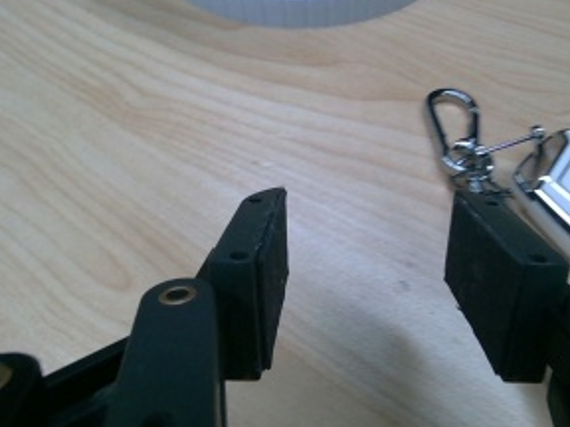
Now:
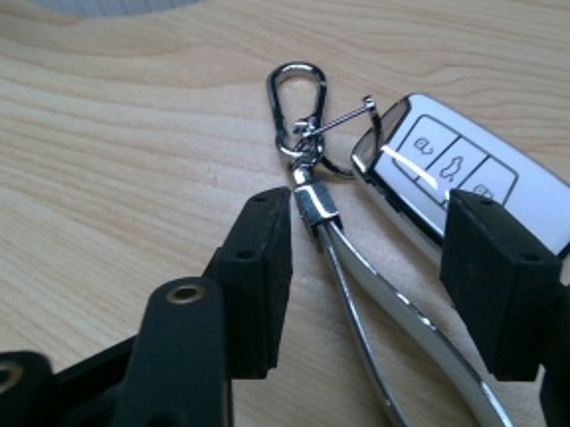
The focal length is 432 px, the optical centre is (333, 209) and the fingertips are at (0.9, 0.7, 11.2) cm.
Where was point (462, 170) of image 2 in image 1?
out of view
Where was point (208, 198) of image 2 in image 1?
[376, 197]
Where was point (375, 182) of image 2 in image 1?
[538, 201]
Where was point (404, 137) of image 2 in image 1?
[566, 165]
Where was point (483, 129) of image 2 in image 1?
out of view
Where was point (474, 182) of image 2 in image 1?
out of view
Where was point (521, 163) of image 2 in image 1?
out of view
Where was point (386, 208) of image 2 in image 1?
[547, 225]
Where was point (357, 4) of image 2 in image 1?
[494, 45]
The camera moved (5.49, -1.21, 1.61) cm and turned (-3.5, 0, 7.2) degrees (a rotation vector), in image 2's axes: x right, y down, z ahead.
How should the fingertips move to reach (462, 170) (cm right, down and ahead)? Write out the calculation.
Same point in image 1: out of view, so can't triangulate
Estimated depth ≈ 12.0 cm
Right of the camera = (x - centre x) * depth / focal length = (462 - 333) * 12.0 / 432 = 3.6 cm
Down from the camera = (y - centre y) * depth / focal length = (170 - 209) * 12.0 / 432 = -1.1 cm
Offset = (right, down, depth) - fingertips = (3.6, -1.1, 12.0) - (0.9, 0.7, 11.2) = (2.7, -1.8, 0.8) cm
Between the fingers? maybe
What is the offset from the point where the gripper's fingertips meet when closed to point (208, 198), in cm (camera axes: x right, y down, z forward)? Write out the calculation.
Same point in image 1: (376, 197)
Lens distortion: small
With the camera's turn undone = (376, 197) rotated by (3.5, 0, -7.2) degrees = (373, 165)
Shift in x = 373 - 208 = 165 px
Pixels from centre = 373 - 333 = 40 px
Depth = (focal length * move right - pixels from centre * move ahead) / shift = (432 * 5.49 - 40 * 1.61) / 165 = (2371.68 - 64.4) / 165 = 2307.28 / 165 = 14.0 cm
Right of the camera = (x - centre x) * depth / focal length = (208 - 333) * 14.0 / 432 = -4.1 cm
Down from the camera = (y - centre y) * depth / focal length = (198 - 209) * 14.0 / 432 = -0.4 cm
Offset = (right, down, depth) - fingertips = (-4.1, -0.4, 14.0) - (0.9, 0.7, 11.2) = (-5.0, -1.1, 2.8) cm
Between the fingers? no
